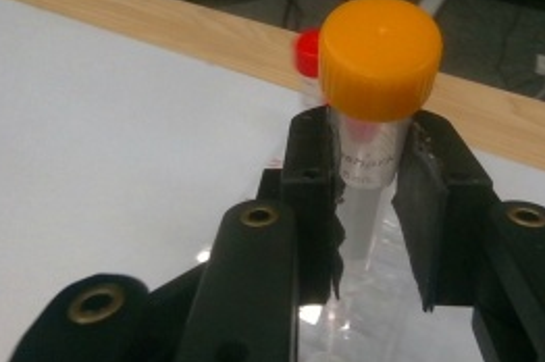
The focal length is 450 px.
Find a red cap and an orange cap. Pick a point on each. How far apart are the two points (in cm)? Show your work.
Red cap: pixel (304, 55), depth ≈ 17.8 cm
Orange cap: pixel (379, 34), depth ≈ 6.4 cm
Gap in the image plane ≈ 2.0 cm
Depth gap = 17.8 − 6.4 = 11.4 cm
Straight-line distance = √(gap in the image plane² + depth gap²) = √(2.0² + 11.4²) = 11.6 cm
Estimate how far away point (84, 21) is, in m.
0.454
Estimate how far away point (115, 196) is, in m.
0.280
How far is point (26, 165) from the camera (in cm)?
29.7
